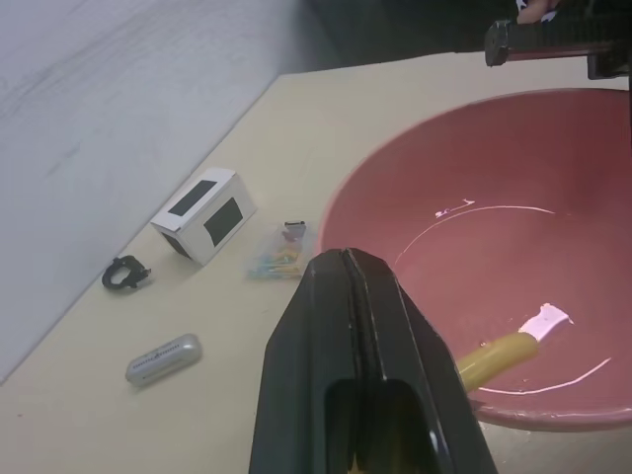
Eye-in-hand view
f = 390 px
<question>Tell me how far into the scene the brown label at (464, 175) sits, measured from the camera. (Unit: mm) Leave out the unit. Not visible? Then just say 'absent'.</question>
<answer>absent</answer>
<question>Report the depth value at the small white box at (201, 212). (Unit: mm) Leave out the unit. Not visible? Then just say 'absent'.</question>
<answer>471</answer>
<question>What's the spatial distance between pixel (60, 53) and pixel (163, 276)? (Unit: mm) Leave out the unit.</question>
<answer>337</answer>
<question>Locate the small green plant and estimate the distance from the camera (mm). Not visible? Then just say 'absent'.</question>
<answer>absent</answer>
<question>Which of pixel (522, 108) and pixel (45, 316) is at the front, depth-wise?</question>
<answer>pixel (522, 108)</answer>
